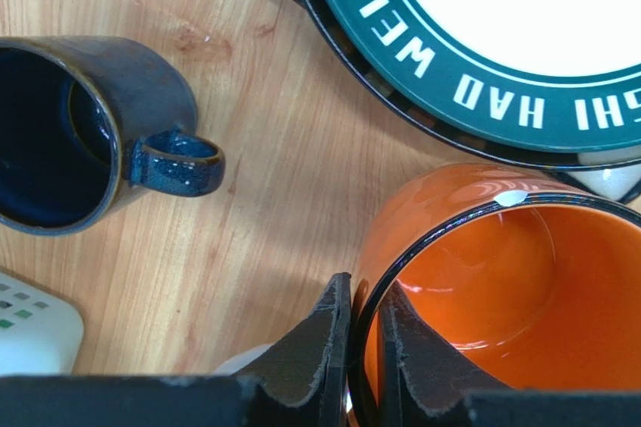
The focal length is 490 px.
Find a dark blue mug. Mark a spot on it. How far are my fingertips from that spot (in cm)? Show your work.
Where the fingertips would meet: pixel (367, 292), depth ≈ 14.9 cm
Dark blue mug: pixel (48, 133), depth ≈ 20.1 cm
Ahead = object depth - fingertip depth = 20.1 - 14.9 = 5.2 cm
Right of the fingertips ≈ -13.1 cm
Down from the fingertips ≈ -5.8 cm
Straight-line distance = sqrt(ahead^2 + right^2 + down^2) = sqrt(5.2^2 + (-13.1)^2 + (-5.8)^2) = 15.2 cm
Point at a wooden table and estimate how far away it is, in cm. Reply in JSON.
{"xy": [265, 213], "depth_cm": 24.6}
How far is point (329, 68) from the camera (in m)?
0.218
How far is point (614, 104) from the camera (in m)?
0.180
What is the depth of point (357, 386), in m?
0.115
